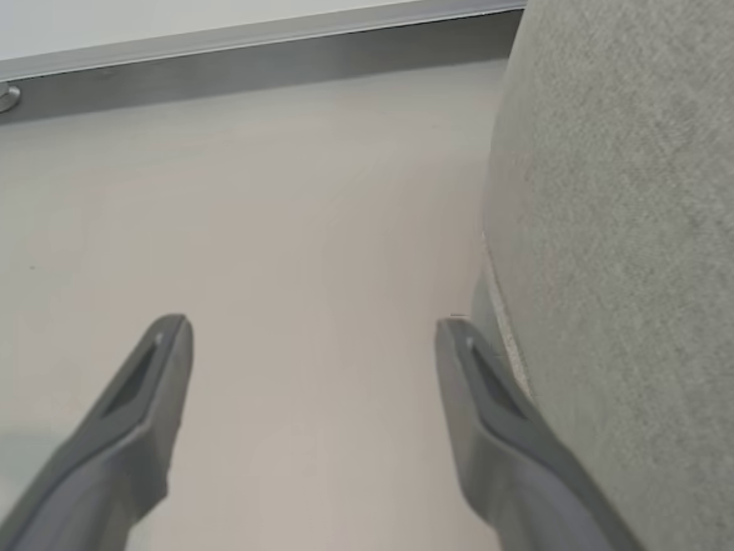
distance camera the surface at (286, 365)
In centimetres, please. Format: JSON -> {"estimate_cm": 41.3}
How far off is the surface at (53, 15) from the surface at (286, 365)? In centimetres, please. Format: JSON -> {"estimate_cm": 34.2}
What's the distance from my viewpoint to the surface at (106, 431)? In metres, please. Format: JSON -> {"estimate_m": 0.078}
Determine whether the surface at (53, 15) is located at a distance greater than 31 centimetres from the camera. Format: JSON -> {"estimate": true}
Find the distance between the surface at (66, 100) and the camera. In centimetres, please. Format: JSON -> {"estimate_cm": 58.2}
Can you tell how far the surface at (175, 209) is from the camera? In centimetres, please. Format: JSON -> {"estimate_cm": 49.5}
